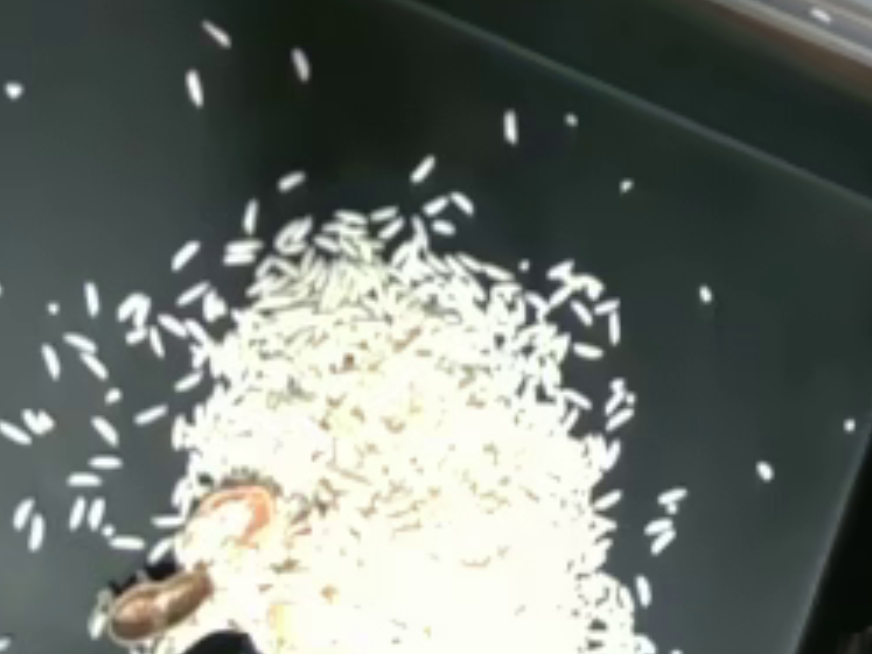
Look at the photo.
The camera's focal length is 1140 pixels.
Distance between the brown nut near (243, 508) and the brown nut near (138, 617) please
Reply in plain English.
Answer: Straight-line distance, the brown nut near (243, 508) to the brown nut near (138, 617): 1.1 in.
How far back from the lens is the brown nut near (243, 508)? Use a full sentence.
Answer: The range from the camera to the brown nut near (243, 508) is 9.0 in.
